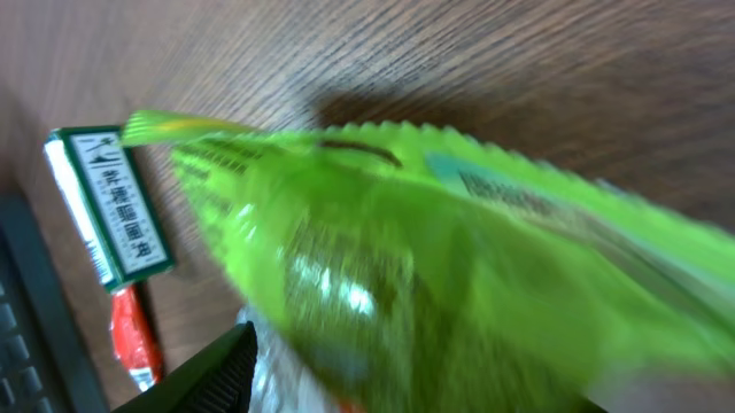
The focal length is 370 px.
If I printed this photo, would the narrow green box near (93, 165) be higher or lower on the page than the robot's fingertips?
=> Higher
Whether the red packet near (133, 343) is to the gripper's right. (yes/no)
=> No
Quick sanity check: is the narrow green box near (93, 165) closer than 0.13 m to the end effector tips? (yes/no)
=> No
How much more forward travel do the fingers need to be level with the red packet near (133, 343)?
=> ~0.128 m
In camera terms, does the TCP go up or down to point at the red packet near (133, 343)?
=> Down
